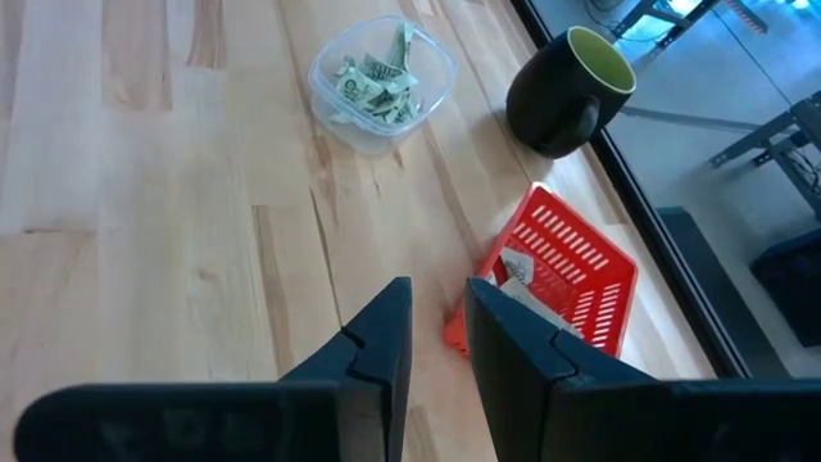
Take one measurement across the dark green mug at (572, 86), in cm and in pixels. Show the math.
Real size ≈ 12.8 cm
Edge pixels: (519, 140), (612, 47)
Size in pixels = √((612 - 519)² + (140 - 47)²) = 132 px
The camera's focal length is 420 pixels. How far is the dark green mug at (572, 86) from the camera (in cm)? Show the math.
Depth = focal length · real size / size in pixels = 420 · 12.8 / 132 = 40.7 cm
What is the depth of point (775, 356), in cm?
189.0
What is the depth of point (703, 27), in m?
3.85
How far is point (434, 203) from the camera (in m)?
0.36
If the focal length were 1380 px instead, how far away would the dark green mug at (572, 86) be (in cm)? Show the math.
Depth = focal length · real size / size in pixels = 1380 · 12.8 / 132 = 133.8 cm
